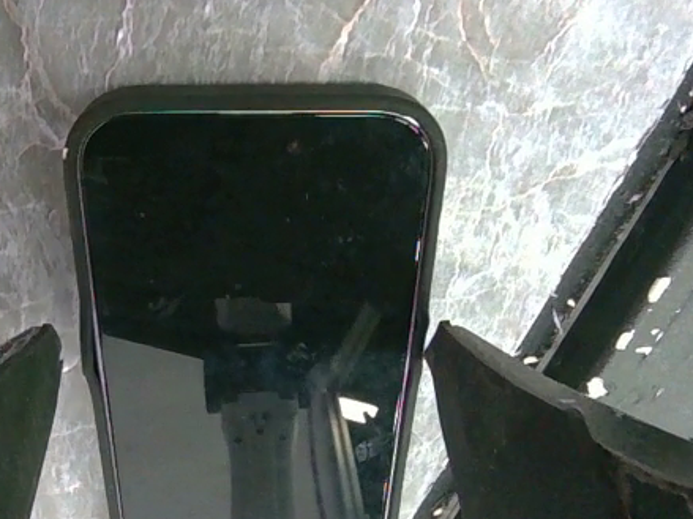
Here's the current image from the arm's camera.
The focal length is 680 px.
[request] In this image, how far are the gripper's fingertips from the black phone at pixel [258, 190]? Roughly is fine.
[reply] Approximately 3 centimetres.
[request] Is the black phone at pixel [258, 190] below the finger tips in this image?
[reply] No.
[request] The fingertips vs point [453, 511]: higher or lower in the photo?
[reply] Higher.
